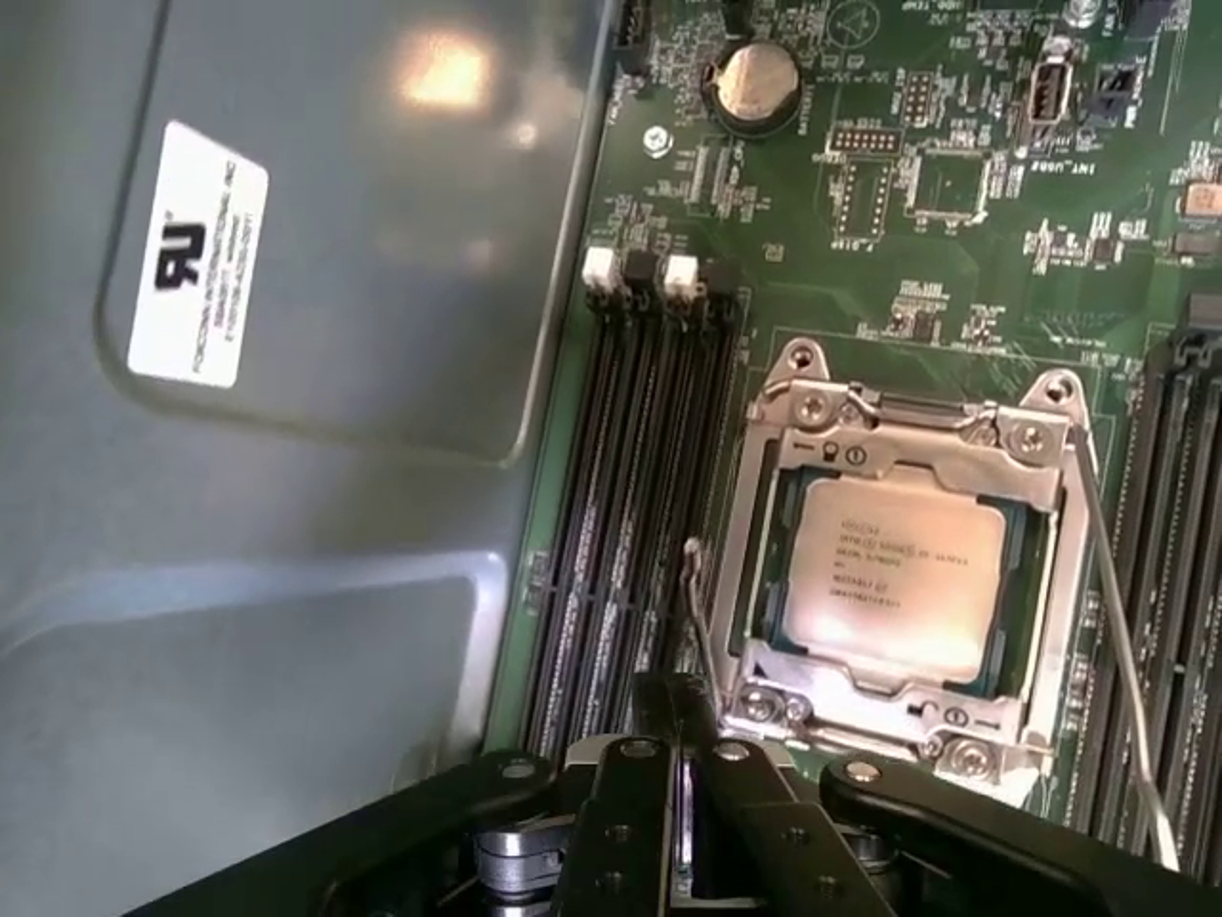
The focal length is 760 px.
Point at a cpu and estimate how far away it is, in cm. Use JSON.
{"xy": [900, 566], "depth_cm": 16.4}
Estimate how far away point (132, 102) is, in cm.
8.2
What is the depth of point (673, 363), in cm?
18.4
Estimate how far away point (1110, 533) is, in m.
0.158
